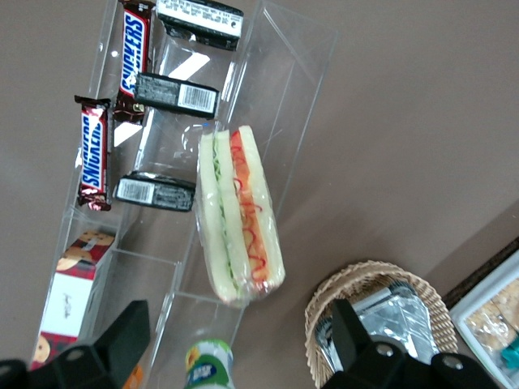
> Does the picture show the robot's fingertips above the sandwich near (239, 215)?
No.
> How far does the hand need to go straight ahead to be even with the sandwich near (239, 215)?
Still 87 millimeters.
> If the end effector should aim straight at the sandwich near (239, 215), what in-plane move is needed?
Move 8 millimeters left and 27 millimeters up.
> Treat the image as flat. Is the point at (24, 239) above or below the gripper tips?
In the image, the point at (24, 239) is above the gripper tips.
